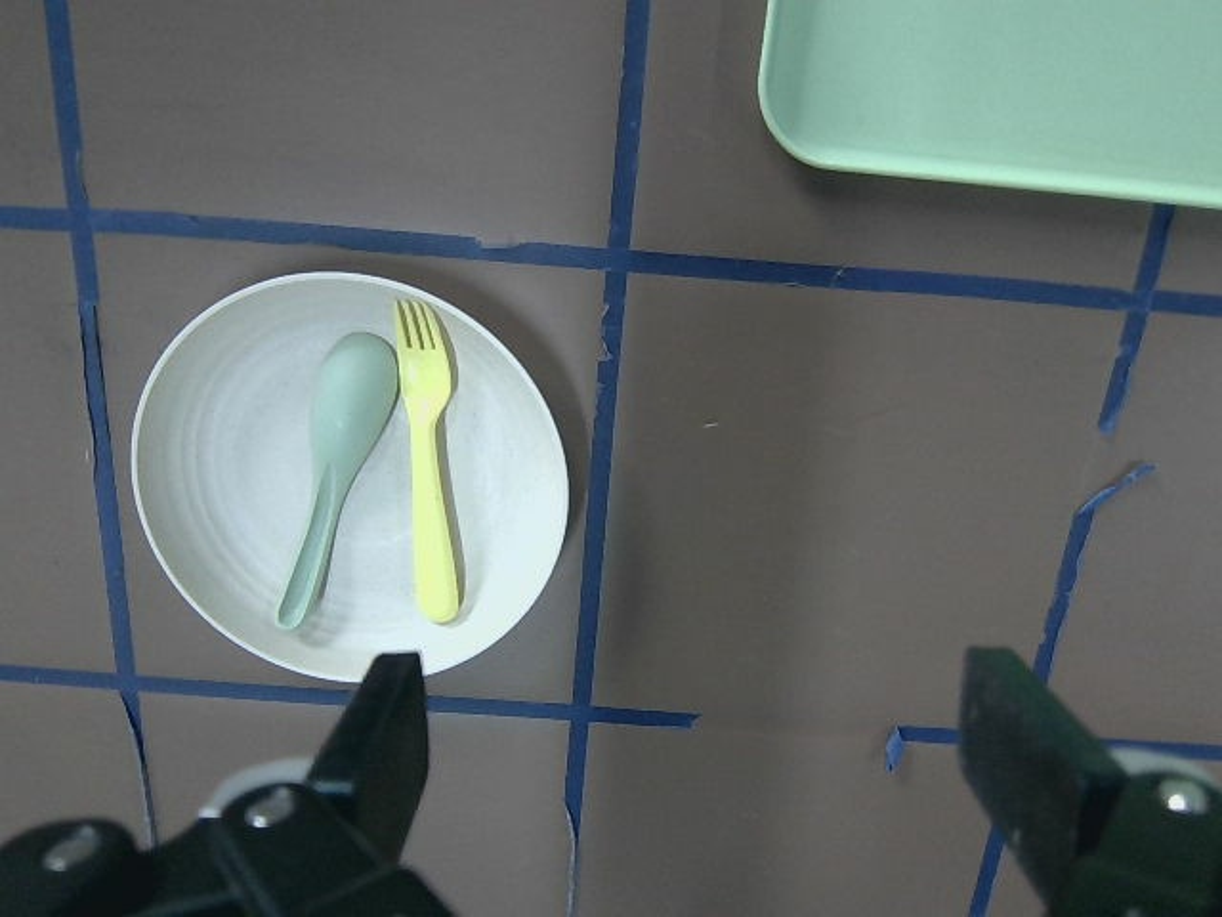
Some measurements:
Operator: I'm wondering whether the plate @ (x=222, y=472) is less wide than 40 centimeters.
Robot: Yes.
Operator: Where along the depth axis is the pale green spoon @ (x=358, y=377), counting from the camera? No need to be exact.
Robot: About 40 centimeters.
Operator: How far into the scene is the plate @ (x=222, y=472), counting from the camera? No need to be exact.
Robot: About 42 centimeters.
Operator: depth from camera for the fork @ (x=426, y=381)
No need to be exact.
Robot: About 41 centimeters.
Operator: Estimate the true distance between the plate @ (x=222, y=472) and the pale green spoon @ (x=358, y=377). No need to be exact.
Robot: About 8 centimeters.
